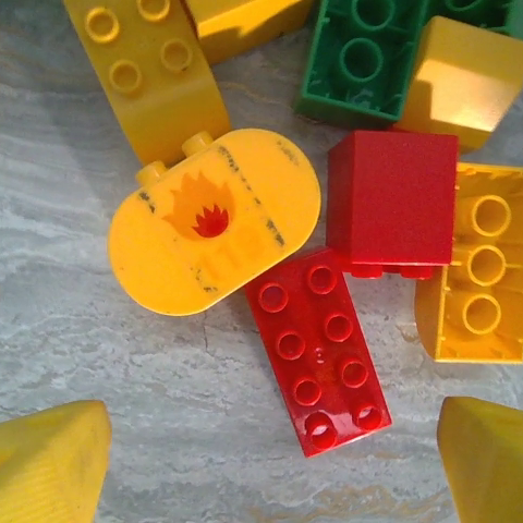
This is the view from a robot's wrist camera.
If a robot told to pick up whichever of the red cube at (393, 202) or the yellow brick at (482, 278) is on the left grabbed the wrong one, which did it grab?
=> The yellow brick.
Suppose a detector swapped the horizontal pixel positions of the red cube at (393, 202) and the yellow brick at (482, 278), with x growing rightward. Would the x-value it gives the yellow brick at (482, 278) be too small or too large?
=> Too small.
